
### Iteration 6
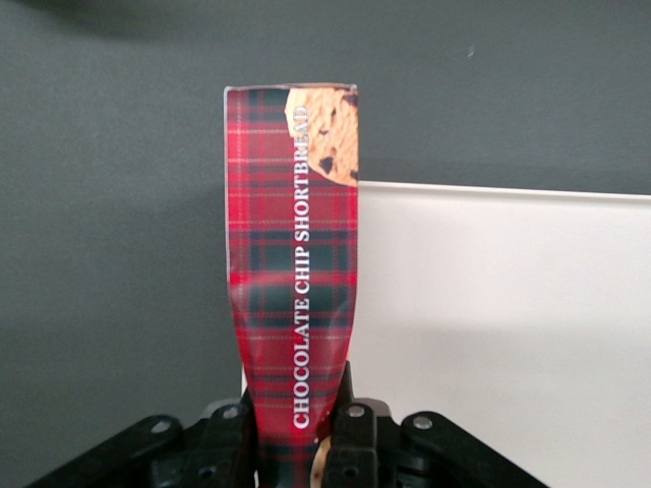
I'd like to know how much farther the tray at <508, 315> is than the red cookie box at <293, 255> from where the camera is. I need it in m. 0.182
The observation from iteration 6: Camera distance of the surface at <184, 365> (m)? 0.264

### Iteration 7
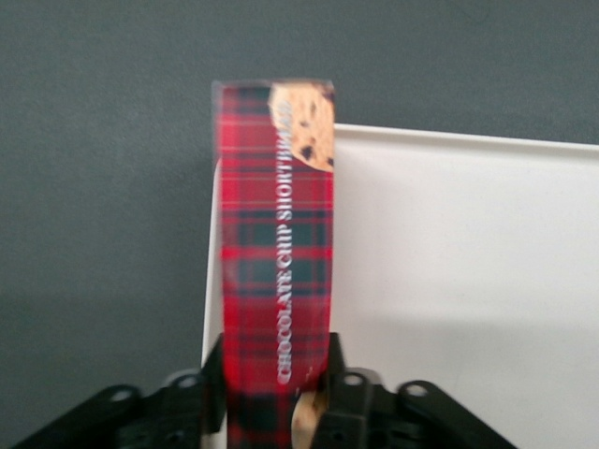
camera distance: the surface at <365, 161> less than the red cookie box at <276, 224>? no
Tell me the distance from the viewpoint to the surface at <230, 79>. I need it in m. 0.207
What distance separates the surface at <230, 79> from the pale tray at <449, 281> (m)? 0.173
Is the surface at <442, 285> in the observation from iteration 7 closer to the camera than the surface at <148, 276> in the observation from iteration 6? yes
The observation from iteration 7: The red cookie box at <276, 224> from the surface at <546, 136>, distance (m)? 0.193
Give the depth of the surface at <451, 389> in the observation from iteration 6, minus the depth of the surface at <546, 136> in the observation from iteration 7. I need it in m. 0.073
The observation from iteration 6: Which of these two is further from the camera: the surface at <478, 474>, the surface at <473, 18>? surface at <473, 18>
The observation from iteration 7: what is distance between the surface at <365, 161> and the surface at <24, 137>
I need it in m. 0.192
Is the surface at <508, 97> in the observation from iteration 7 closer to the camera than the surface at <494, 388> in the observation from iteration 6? yes
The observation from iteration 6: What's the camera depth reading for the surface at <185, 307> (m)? 0.263
